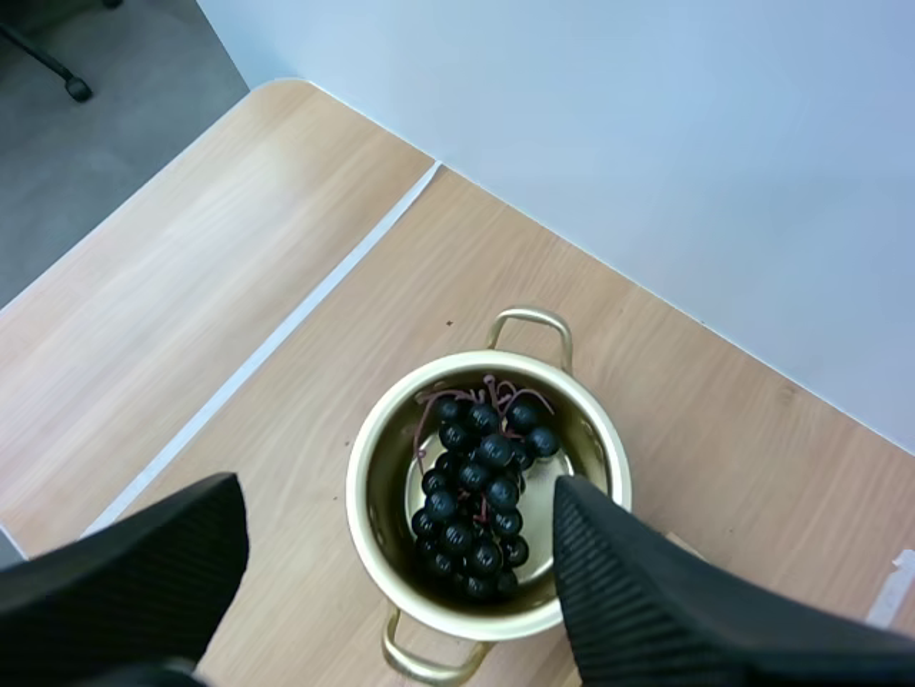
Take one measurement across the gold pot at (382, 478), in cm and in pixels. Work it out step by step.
Actual span ≈ 16.5 cm
Opposite edges: (405, 377), (557, 623)
Apparent span = √((557 - 405)² + (623 - 377)²) = 289 px
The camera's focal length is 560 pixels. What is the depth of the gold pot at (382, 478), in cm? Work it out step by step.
Depth = focal length × actual span / apparent span = 560 × 16.5 / 289 = 32.0 cm
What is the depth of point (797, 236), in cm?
29.5
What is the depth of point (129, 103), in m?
1.572
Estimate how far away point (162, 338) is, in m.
0.463
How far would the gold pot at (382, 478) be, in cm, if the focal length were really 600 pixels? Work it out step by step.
Depth = focal length × actual span / apparent span = 600 × 16.5 / 289 = 34.3 cm
